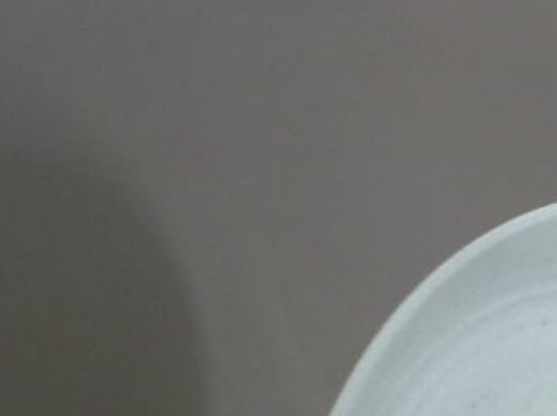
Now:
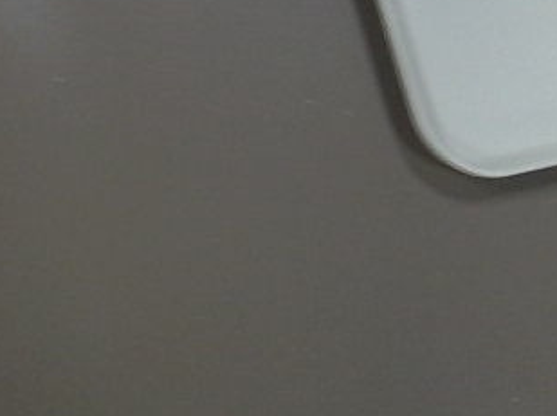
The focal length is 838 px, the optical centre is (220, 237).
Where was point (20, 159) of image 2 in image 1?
out of view
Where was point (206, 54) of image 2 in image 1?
out of view
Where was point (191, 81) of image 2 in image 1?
out of view
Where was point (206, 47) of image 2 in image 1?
out of view
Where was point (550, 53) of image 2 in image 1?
out of view
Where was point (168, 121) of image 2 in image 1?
out of view
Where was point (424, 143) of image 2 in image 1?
out of view
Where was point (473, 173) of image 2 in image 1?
out of view
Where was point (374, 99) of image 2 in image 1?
out of view
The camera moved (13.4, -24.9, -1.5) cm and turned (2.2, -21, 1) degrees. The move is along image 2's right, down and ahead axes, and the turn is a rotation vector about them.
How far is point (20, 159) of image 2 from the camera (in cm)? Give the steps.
Match in image 1: out of view, so can't triangulate
Depth by eye ≈ 32.9 cm
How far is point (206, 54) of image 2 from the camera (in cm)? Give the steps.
Match in image 1: out of view, so can't triangulate
Depth by eye ≈ 35.1 cm
